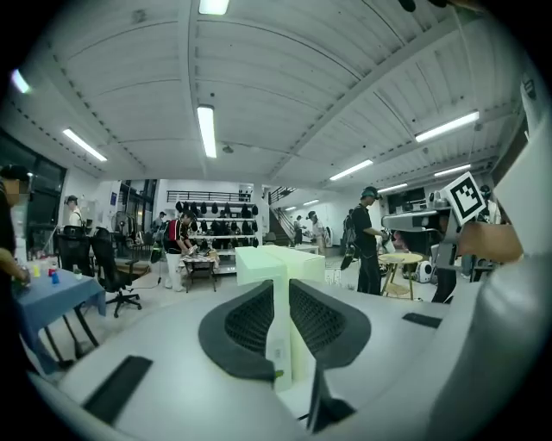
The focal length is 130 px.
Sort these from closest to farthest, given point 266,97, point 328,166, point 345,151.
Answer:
point 266,97 → point 345,151 → point 328,166

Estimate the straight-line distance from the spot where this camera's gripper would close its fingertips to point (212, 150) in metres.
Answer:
2.492

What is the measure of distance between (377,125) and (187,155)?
397.7 centimetres

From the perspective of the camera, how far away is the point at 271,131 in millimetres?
2096

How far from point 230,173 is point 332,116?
10.134 ft

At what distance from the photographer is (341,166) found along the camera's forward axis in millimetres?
3428

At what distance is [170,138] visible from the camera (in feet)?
6.048

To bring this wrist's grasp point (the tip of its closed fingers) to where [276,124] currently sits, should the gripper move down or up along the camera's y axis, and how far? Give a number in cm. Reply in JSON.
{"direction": "up", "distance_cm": 162.9}

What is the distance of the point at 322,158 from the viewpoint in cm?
303.2

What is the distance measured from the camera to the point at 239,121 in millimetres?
1785

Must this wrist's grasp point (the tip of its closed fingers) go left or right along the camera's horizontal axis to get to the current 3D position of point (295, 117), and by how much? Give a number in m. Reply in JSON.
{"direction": "right", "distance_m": 0.271}

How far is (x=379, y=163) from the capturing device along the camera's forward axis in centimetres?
271.8

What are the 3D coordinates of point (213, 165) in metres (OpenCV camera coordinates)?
(-1.751, -1.408, 3.204)

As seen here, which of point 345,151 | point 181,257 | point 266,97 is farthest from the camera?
point 345,151

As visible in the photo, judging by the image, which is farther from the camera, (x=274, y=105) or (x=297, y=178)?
(x=297, y=178)

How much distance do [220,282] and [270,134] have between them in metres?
3.194

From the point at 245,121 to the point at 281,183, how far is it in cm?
256.9

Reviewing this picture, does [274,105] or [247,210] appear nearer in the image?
[274,105]

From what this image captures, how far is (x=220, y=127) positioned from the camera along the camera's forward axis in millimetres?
1865

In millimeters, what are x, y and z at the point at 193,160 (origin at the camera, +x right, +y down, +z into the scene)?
(-2108, -1426, 2785)

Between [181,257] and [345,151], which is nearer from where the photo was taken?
[181,257]

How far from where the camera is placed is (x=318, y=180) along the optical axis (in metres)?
4.599

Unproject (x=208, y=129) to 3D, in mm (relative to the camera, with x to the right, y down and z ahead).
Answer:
(-956, -1210, 1468)

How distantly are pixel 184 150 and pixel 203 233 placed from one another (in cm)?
195.3

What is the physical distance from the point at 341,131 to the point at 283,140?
1142 millimetres

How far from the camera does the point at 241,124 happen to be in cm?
186.7

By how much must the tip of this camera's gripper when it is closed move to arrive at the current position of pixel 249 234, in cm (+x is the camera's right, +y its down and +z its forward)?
(-72.2, 38.7, 313.4)
